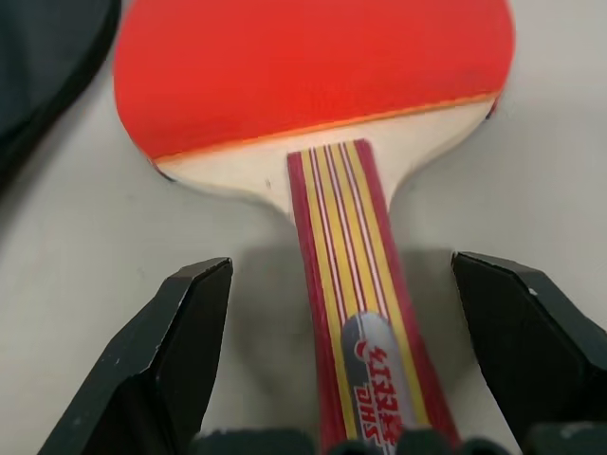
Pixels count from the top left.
Query: which one closer to camera, the point at column 465, row 80 or the point at column 318, row 354? Return JSON.
Result: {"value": "point at column 318, row 354"}
Query: Report the depth value at the point at column 329, row 145. [inches] Roughly is fine. Return JSON.
Result: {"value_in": 4}
Query: Say the depth of the point at column 293, row 368. [inches] Roughly is fine. Return JSON.
Result: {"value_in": 4}
Query: Kindly provide the distance between the point at column 414, row 107 and the point at column 293, row 368. [inches] Roughly is fine. Return JSON.
Result: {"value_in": 3}
Query: Depth of the point at column 414, row 107 from the viewer? [inches] Roughly is fine. Return JSON.
Result: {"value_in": 5}
Query: I want to know how far the point at column 508, row 185 is from the camera. [inches] Roughly is fine. Return JSON.
Result: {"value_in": 5}
Query: From the viewpoint of this shot, is the point at column 555, row 421 under 1 in away? Return JSON.
Result: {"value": false}
